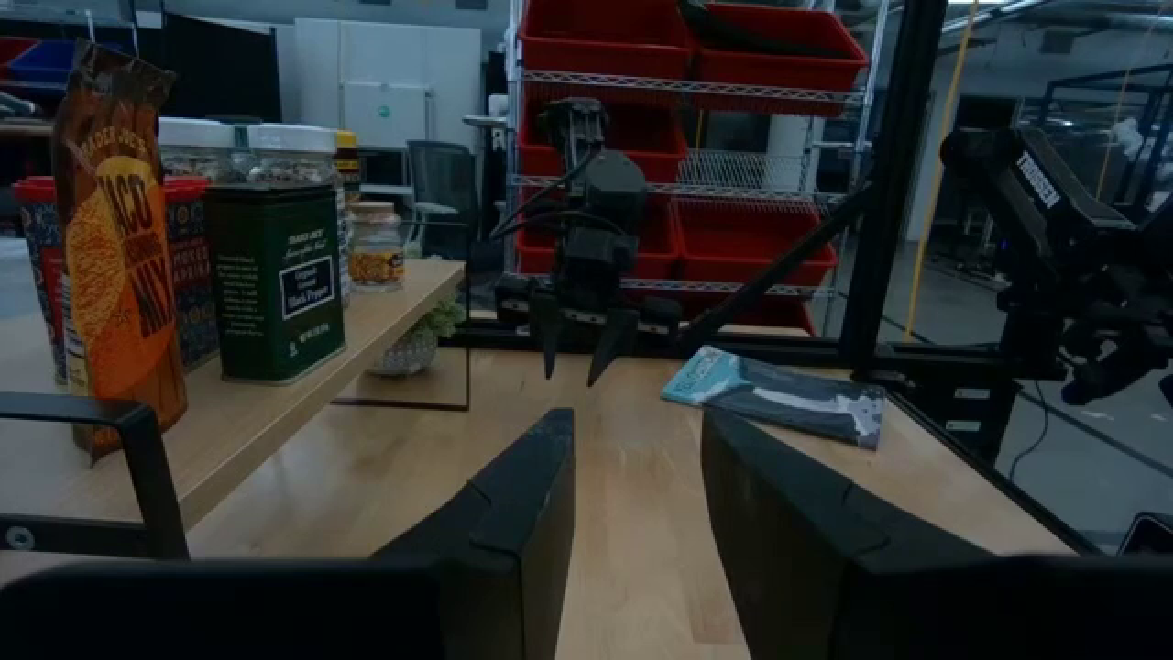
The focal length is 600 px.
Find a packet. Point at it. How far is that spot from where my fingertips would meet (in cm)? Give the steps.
Where the fingertips would meet: pixel (646, 440), depth ≈ 11.0 cm
Packet: pixel (123, 360), depth ≈ 18.9 cm
Ahead = object depth - fingertip depth = 18.9 - 11.0 = 7.9 cm
Right of the fingertips ≈ -16.1 cm
Down from the fingertips ≈ -1.1 cm
Distance = √(ahead² + right² + down²) = √(7.9² + (-16.1)² + (-1.1)²) = 18.0 cm
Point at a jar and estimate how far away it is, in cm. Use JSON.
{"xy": [376, 250], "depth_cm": 40.4}
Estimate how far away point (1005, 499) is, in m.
0.472
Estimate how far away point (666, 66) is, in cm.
166.2
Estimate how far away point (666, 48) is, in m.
1.619
